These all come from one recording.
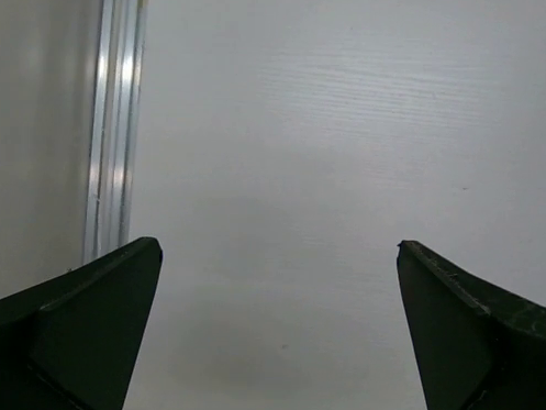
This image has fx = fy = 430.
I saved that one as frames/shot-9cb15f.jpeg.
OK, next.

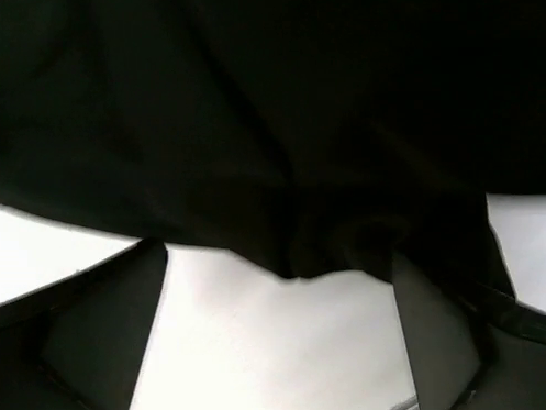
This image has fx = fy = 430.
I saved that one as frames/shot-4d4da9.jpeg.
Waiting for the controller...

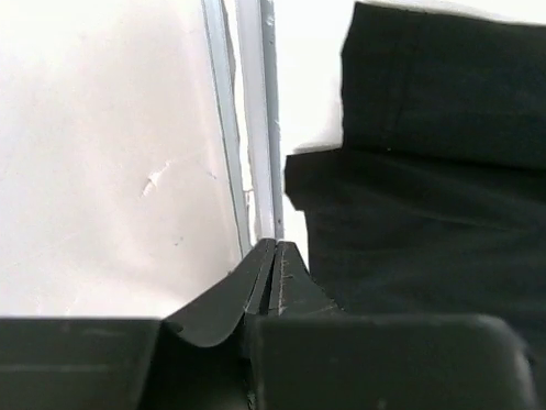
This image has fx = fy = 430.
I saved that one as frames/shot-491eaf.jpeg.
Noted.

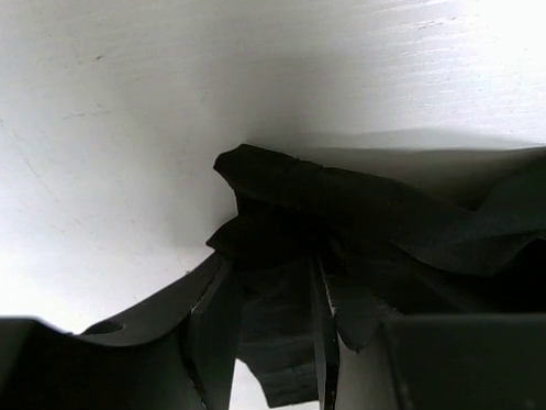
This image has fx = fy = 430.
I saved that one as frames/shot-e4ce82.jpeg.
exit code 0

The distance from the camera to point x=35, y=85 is 10 centimeters.
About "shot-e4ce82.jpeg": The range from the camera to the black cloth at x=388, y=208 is 12 centimeters.
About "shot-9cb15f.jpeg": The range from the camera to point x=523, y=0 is 37 centimeters.
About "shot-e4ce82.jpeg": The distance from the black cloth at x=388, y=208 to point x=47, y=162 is 9 centimeters.
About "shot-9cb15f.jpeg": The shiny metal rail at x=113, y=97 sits 41 centimeters from the camera.
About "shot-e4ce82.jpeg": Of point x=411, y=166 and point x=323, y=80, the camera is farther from point x=411, y=166.
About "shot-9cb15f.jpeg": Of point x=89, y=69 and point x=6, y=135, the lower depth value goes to point x=6, y=135.
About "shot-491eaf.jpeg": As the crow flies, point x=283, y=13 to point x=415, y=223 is 11 centimeters.
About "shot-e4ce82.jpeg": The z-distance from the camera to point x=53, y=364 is 4 centimeters.
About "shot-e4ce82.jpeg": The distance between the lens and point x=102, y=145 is 11 centimeters.
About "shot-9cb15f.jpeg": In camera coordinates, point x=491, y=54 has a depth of 37 centimeters.
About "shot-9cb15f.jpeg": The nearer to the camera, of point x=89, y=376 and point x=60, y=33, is point x=89, y=376.
